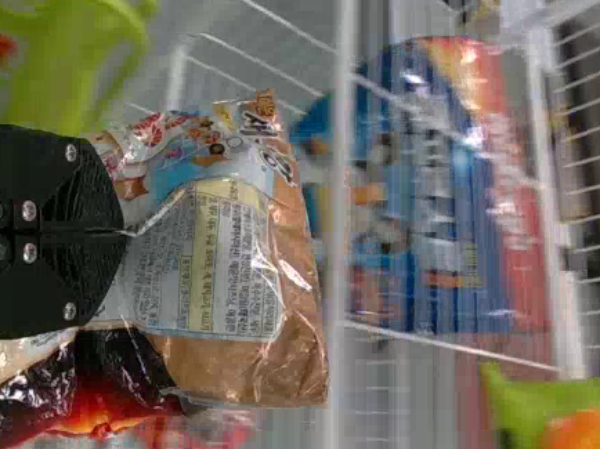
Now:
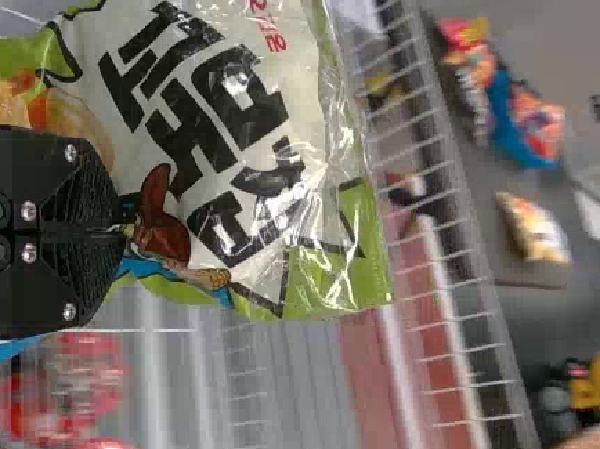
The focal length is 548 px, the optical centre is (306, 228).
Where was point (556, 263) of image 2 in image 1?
out of view
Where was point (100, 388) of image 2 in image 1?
[232, 421]
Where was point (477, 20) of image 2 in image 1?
out of view
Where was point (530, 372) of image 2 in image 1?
out of view
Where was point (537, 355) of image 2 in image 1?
out of view
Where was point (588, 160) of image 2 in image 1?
out of view
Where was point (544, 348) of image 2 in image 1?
out of view
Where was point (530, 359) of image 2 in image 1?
out of view
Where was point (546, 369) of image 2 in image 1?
out of view
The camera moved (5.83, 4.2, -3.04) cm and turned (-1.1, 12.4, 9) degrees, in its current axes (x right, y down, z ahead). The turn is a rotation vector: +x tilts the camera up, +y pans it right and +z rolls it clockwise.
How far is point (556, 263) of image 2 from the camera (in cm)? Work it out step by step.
Match in image 1: out of view, so can't triangulate
Estimated depth ≈ 148.2 cm
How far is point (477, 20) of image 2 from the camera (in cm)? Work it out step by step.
Match in image 1: out of view, so can't triangulate
Estimated depth ≈ 169.9 cm
